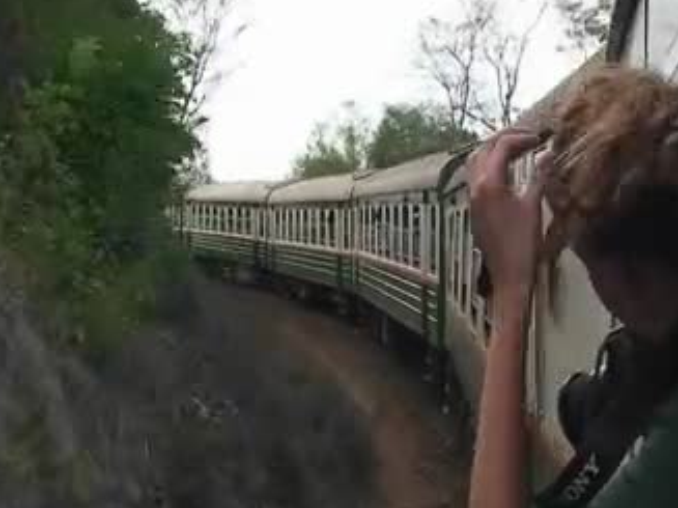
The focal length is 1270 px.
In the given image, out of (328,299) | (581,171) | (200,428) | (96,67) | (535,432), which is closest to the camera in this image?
(581,171)

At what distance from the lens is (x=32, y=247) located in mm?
7892

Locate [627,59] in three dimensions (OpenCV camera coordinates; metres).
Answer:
(0.99, -0.67, 4.34)

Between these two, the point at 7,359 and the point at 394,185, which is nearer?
the point at 7,359

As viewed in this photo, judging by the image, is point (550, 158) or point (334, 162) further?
point (334, 162)

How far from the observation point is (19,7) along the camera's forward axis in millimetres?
11752

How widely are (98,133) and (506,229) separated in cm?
846

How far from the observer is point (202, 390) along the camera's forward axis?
9.36m

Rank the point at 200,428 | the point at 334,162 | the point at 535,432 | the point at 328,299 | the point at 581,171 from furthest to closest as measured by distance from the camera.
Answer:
the point at 334,162 → the point at 328,299 → the point at 200,428 → the point at 535,432 → the point at 581,171

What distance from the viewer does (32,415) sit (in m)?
5.79

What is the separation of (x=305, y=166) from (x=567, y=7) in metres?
18.5

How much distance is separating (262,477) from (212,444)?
723mm

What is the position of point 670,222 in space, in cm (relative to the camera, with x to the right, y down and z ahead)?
(47, -4, 177)

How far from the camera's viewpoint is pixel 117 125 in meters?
10.0

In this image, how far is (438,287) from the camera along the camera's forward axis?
12365mm

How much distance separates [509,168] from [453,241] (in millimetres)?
9342

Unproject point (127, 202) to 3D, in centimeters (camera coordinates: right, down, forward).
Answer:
(-169, -41, 1033)

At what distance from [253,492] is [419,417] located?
19.5 feet

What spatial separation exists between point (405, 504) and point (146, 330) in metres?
3.01

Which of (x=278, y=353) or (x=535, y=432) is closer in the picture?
(x=535, y=432)

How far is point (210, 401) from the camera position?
9231mm

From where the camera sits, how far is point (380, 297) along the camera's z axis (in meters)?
16.8

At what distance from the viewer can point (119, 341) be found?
8.12 m
